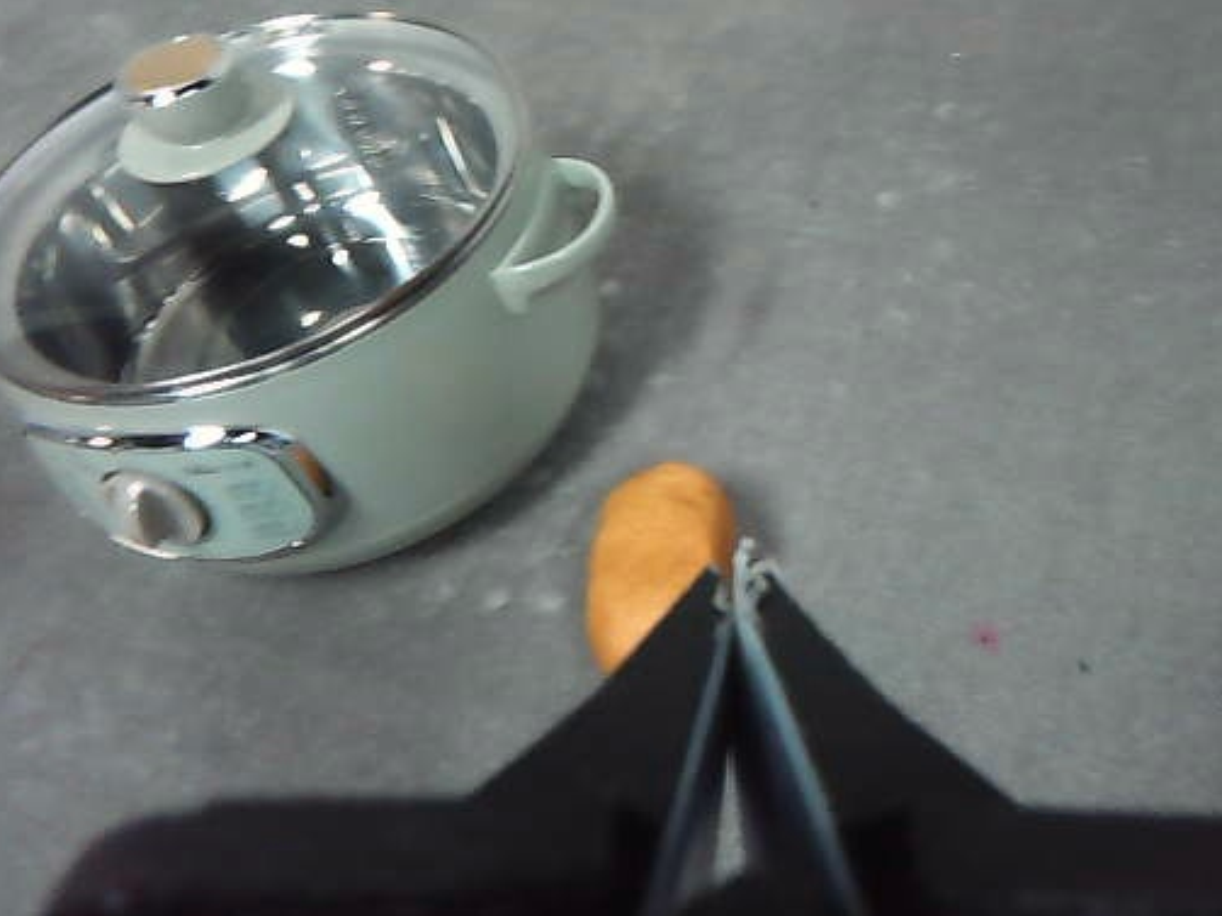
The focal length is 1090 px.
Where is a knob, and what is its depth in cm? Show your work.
Location: (156, 516)
Endpoints: (110, 510), (205, 510)
Apparent span = 205 - 110 = 95 px
Real span: about 3.4 cm
Distance from the camera = focal length * real span / apparent span = 1090 * 3.4 / 95 = 39.0 cm
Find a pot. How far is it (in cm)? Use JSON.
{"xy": [275, 300], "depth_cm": 54.4}
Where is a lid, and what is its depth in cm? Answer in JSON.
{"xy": [270, 183], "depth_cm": 52.2}
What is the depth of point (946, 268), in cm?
56.0
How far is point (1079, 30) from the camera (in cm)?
67.6
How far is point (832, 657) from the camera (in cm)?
10.3
